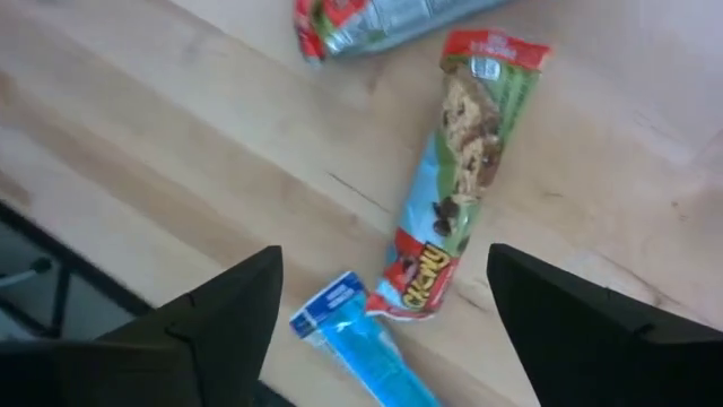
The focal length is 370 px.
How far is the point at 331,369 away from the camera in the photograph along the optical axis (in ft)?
0.72

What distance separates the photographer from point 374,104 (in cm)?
16.5

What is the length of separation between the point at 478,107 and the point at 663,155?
7.4 centimetres

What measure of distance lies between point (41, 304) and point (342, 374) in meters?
0.25

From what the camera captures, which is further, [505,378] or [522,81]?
[505,378]

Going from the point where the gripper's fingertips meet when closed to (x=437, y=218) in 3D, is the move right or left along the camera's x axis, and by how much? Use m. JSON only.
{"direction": "right", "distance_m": 0.021}

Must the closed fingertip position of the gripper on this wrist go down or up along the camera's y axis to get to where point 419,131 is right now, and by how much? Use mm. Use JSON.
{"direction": "up", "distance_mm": 49}

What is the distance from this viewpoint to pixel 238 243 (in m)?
0.21

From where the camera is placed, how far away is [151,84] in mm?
197

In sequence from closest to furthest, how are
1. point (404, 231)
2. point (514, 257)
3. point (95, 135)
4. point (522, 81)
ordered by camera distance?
point (514, 257) → point (522, 81) → point (404, 231) → point (95, 135)

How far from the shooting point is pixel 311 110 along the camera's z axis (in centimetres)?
17.5

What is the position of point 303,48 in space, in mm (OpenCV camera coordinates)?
(-23, -62, 149)

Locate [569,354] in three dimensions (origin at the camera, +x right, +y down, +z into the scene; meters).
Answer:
(0.043, 0.031, 0.074)

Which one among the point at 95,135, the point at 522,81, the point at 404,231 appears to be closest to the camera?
the point at 522,81

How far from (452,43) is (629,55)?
65mm

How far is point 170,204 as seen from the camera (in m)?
0.22

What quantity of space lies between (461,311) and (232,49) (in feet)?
0.56

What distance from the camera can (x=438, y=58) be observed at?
0.15 metres

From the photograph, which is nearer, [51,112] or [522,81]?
[522,81]

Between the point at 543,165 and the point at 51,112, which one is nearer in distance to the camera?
the point at 543,165

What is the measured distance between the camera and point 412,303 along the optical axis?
0.16 metres

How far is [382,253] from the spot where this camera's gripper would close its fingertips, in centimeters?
7.8

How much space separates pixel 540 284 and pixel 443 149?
0.231 feet

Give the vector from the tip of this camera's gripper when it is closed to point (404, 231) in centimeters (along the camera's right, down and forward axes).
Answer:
(1.0, -0.5, 5.3)

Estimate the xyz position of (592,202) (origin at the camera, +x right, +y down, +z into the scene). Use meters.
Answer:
(0.096, 0.001, 0.151)

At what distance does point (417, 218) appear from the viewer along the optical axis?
15.5 centimetres

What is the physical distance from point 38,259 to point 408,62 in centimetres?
30.5
